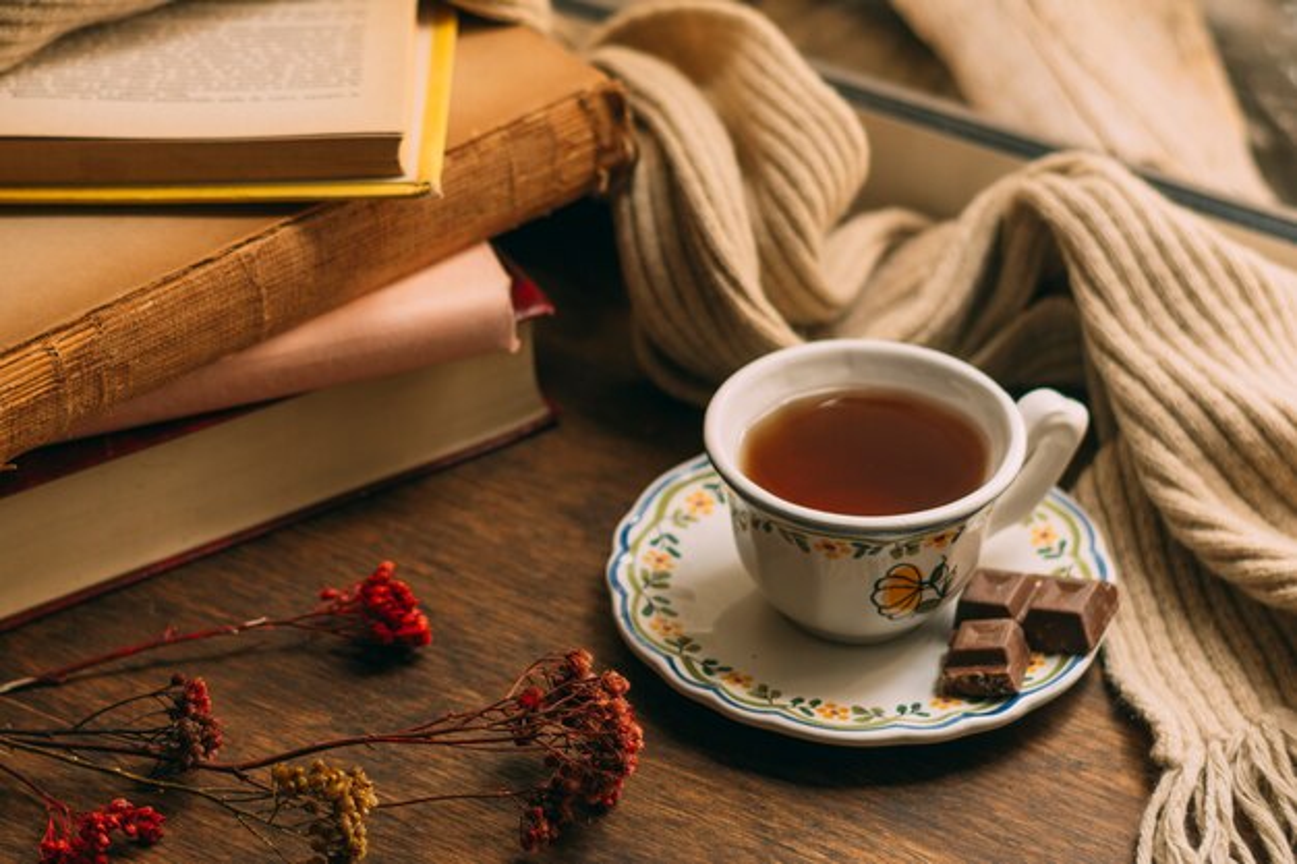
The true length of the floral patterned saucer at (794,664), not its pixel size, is 5.6 inches.
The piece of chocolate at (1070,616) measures 0.9 inches across.
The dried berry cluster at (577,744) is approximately 1.3 inches in width.
